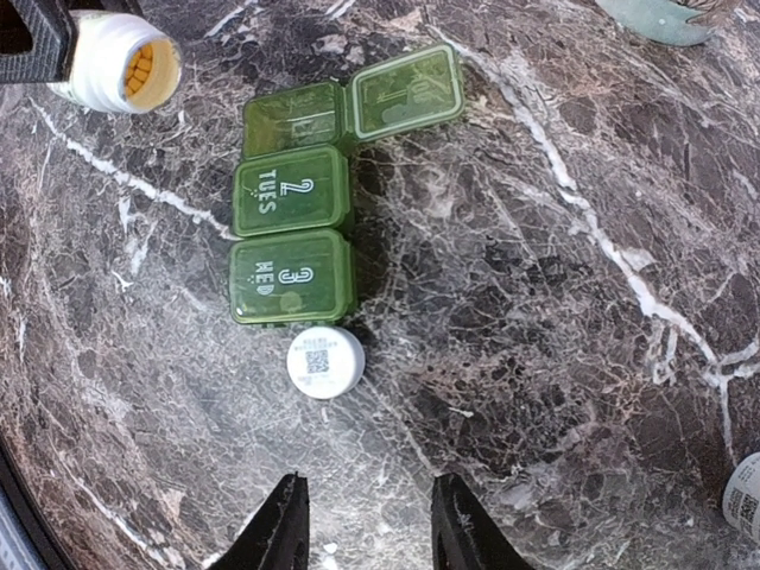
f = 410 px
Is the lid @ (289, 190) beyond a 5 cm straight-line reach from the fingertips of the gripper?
yes
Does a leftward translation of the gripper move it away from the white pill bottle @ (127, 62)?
no
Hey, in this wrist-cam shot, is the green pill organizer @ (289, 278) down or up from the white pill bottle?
down
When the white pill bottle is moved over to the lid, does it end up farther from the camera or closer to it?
farther
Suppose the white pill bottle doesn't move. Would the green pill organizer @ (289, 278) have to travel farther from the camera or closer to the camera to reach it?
closer
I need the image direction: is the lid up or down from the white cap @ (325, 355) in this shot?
up
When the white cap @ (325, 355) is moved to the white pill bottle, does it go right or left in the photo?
left
